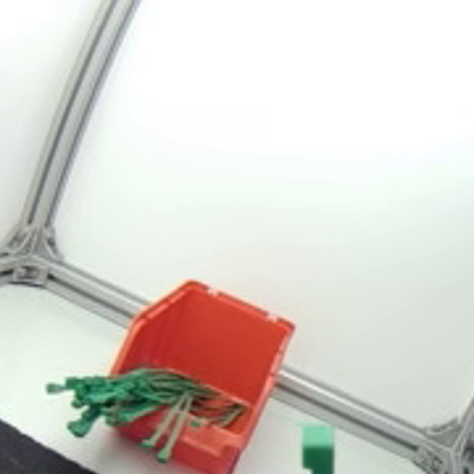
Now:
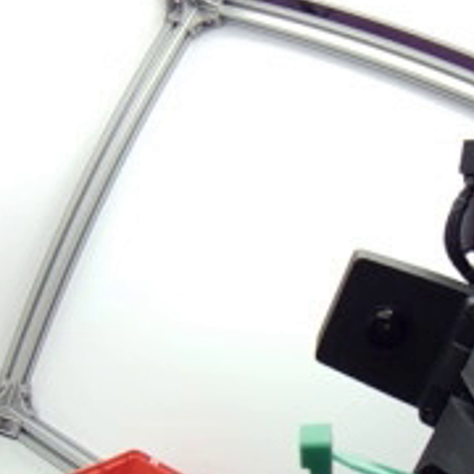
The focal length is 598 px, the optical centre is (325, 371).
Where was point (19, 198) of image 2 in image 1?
[40, 29]
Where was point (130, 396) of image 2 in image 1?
[170, 228]
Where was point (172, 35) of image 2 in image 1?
out of view
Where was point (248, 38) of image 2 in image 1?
out of view
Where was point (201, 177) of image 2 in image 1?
out of view
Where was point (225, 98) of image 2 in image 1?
out of view
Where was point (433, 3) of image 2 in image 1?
out of view
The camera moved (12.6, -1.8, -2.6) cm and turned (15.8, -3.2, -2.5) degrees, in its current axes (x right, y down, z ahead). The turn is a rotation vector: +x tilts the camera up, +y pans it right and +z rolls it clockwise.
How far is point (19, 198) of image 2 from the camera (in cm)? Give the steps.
In image 1: (40, 29)
Lens distortion: too large to triangulate
Depth by eye ~ 74.6 cm
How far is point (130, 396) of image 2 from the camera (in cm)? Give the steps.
In image 1: (170, 228)
Lens distortion: too large to triangulate
Depth by eye ~ 87.0 cm
